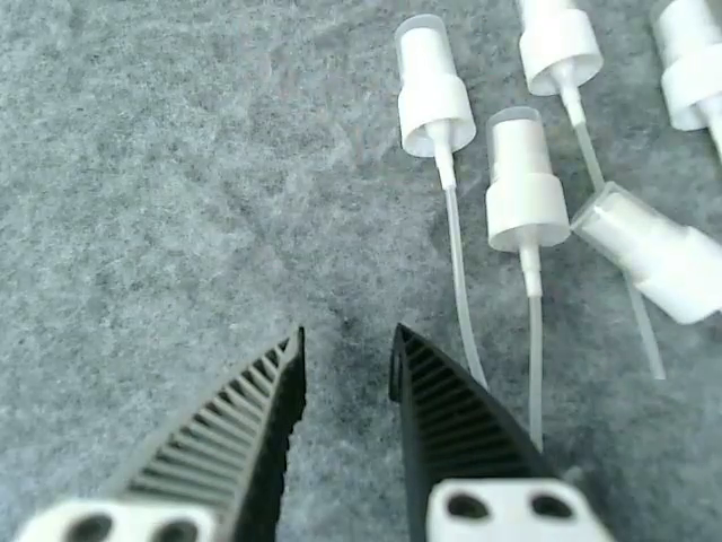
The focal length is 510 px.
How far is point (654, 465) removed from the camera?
0.13 meters

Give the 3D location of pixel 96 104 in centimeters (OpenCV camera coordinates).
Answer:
(-9.2, -5.9, 17.8)

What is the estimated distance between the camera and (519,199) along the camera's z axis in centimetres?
13.5

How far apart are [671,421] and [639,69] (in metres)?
0.11

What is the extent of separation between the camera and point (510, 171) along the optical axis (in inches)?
5.58

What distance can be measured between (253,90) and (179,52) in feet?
0.11

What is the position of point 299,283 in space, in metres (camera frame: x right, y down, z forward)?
(-0.018, 0.003, 0.153)

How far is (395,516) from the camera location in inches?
5.25

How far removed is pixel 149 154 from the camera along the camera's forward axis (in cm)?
17.0

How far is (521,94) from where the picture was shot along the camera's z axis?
0.17 metres

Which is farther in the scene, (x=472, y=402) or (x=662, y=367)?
(x=662, y=367)

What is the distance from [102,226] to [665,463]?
0.580ft

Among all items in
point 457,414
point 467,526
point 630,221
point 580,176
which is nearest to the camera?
point 467,526

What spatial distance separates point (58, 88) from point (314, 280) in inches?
4.68

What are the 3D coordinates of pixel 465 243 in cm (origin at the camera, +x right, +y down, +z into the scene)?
(3.2, -0.9, 15.3)

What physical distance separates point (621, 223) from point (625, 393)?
0.151 ft

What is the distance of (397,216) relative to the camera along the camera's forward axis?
0.516 feet

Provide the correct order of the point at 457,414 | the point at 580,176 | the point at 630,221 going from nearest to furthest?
the point at 457,414 < the point at 630,221 < the point at 580,176

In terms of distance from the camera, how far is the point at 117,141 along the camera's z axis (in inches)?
6.79

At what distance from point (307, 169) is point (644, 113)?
0.11 m

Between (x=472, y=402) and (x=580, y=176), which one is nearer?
(x=472, y=402)

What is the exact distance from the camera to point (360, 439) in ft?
0.46
